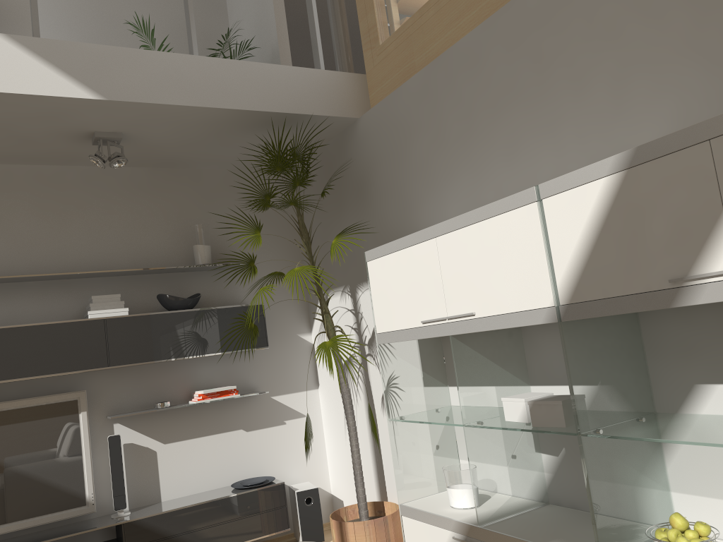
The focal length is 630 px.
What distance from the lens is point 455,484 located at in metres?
2.84

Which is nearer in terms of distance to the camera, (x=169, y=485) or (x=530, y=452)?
(x=530, y=452)

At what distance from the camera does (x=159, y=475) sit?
4.06 m

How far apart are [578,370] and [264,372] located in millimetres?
2839

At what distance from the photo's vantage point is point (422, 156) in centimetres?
339

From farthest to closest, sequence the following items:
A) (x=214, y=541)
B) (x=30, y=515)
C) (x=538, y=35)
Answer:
(x=214, y=541) → (x=30, y=515) → (x=538, y=35)

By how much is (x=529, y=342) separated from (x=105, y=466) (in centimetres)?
276

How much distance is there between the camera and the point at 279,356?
15.1ft

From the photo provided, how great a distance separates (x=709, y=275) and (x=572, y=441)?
46.9 inches

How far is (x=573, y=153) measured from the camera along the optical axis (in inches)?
98.9

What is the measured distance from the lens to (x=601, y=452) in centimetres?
209

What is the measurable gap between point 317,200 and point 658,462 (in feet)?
9.64

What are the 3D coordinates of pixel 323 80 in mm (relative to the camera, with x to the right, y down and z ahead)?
(-233, -1176, 3870)

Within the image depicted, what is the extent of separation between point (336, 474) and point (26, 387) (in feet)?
7.00

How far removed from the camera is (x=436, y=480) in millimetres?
3181

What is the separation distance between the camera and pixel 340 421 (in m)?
4.42

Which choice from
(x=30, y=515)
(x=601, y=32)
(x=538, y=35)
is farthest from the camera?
(x=30, y=515)

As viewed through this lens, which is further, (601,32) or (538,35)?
(538,35)

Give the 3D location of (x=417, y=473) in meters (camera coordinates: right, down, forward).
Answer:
(0.28, 1.01, 3.14)

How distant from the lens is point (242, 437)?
14.3ft

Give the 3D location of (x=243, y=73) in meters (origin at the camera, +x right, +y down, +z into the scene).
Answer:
(-0.68, -1.14, 3.61)

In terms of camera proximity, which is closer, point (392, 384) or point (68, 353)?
point (392, 384)

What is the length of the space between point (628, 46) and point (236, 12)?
4.48m
